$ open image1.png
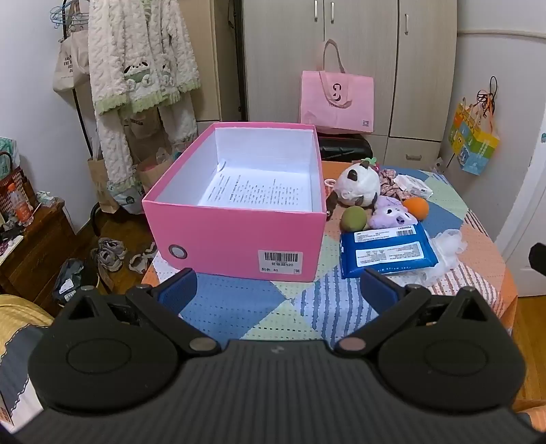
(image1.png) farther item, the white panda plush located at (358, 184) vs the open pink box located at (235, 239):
The white panda plush
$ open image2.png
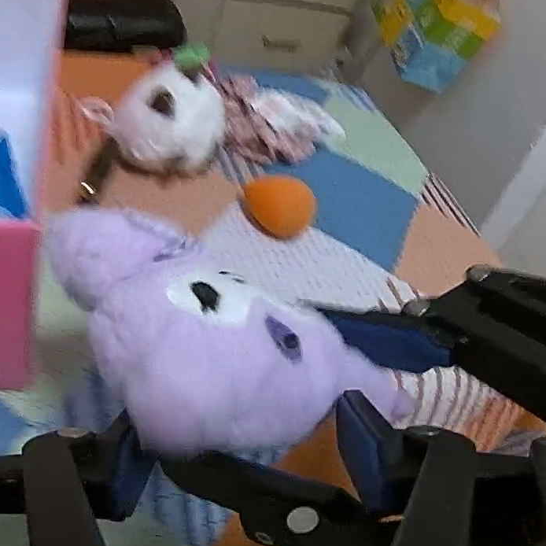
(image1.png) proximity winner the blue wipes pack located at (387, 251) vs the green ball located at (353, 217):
The blue wipes pack
